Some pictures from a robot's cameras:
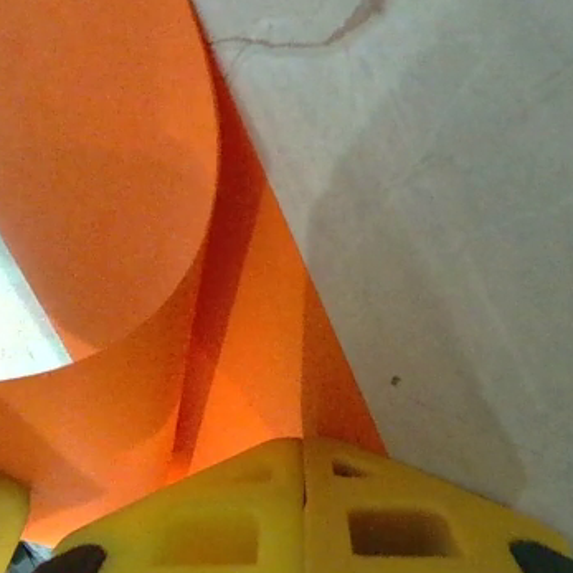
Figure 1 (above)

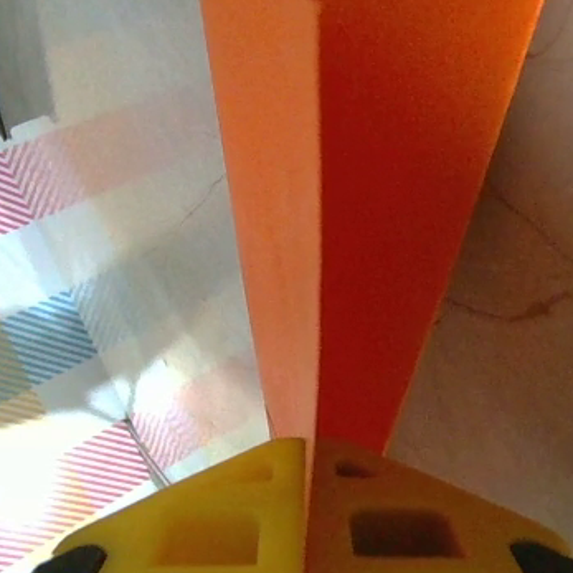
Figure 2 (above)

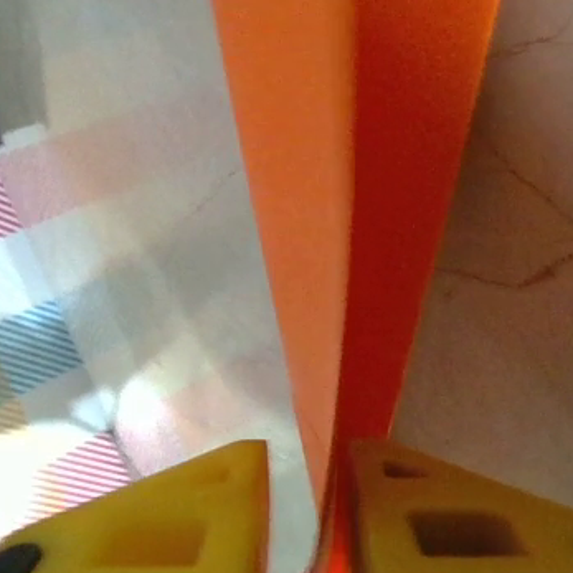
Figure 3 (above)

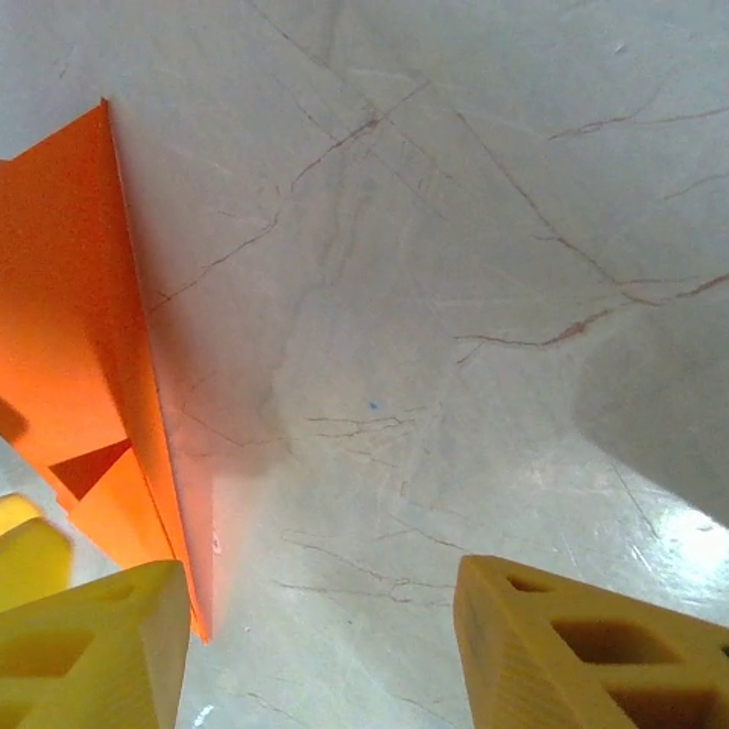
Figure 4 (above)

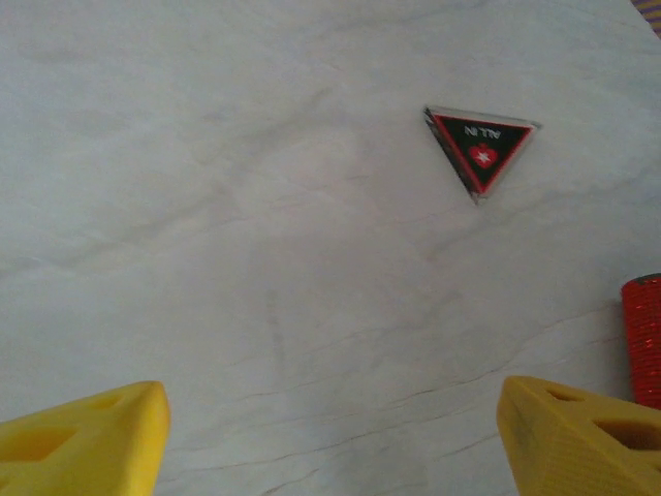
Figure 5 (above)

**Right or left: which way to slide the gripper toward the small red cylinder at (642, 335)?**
The small red cylinder at (642, 335)? right.

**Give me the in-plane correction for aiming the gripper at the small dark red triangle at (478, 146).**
8.4 centimeters to the right and 2.4 centimeters up, roughly.

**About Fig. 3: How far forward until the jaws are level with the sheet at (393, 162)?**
Approx. 1.7 centimeters.

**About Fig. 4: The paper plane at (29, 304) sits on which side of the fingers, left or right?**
From what I can see, left.

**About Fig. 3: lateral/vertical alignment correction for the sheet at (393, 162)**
That's 1.2 centimeters to the right and 4.1 centimeters up.

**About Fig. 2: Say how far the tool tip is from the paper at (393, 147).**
Approximately 5.0 centimeters.

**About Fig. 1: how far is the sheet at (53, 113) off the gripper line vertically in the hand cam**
I'd say 4.3 centimeters up.

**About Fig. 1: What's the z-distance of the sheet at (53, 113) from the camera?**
I'd estimate 10.5 centimeters.

